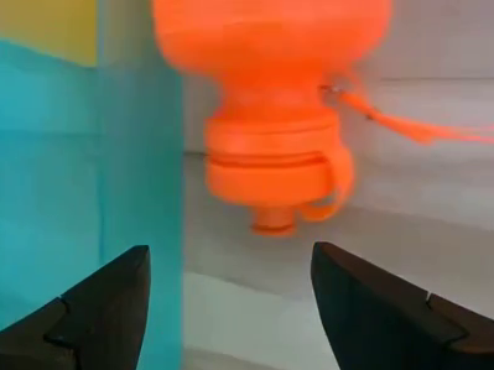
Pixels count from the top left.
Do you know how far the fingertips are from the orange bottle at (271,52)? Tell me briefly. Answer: I'd put it at 62 mm.
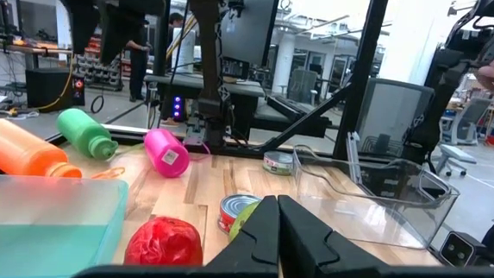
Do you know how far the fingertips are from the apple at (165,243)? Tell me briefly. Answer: I'd put it at 203 mm.
